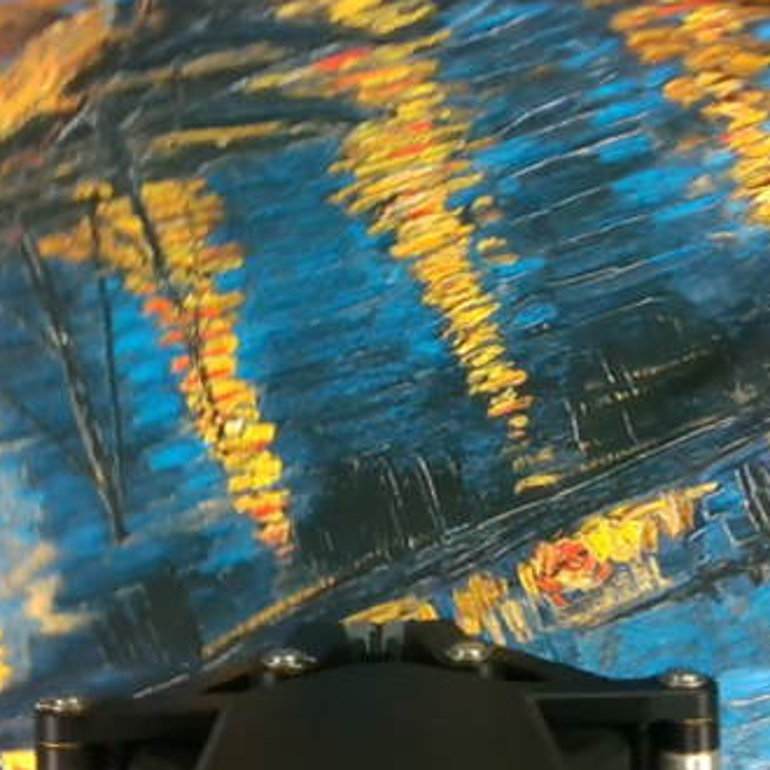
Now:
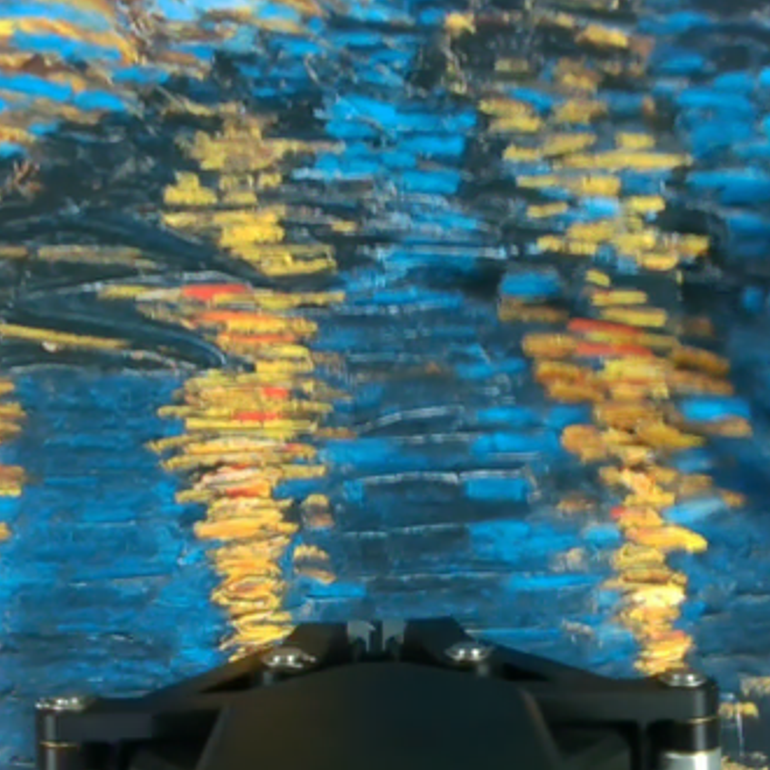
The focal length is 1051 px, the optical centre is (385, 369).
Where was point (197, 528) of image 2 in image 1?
[393, 251]
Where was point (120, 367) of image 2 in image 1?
[285, 143]
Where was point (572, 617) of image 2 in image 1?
[714, 228]
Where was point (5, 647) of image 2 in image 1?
[271, 386]
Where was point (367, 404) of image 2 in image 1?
[498, 114]
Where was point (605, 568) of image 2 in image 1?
[729, 184]
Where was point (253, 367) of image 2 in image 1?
[395, 112]
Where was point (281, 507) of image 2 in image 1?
[455, 215]
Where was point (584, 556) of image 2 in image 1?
[710, 180]
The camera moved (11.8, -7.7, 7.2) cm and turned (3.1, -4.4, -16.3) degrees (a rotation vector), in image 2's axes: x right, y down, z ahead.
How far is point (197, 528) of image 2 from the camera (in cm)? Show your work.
Same point in image 1: (393, 251)
Lens distortion: small
Corrected for the turn = (393, 251) rotated by (-3.1, 4.4, 16.3) degrees = (497, 326)
Parallax in x = 497 - 197 = 300 px
Pixels from centre = 497 - 385 = 112 px
Depth = (focal length · move right - pixels from centre · move ahead) / parallax = (1051 · 11.8 - 112 · 7.2) / 300 = (12401.8 - 806.4) / 300 = 11595.4 / 300 = 38.7 cm
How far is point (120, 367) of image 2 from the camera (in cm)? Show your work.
Same point in image 1: (285, 143)
Lens distortion: small
Corrected for the turn = (285, 143) rotated by (-3.1, 4.4, 16.3) degrees = (424, 194)
Parallax in x = 424 - 120 = 304 px
Pixels from centre = 424 - 385 = 39 px
Depth = (focal length · move right - pixels from centre · move ahead) / parallax = (1051 · 11.8 - 39 · 7.2) / 304 = (12401.8 - 280.8) / 304 = 12121 / 304 = 39.9 cm
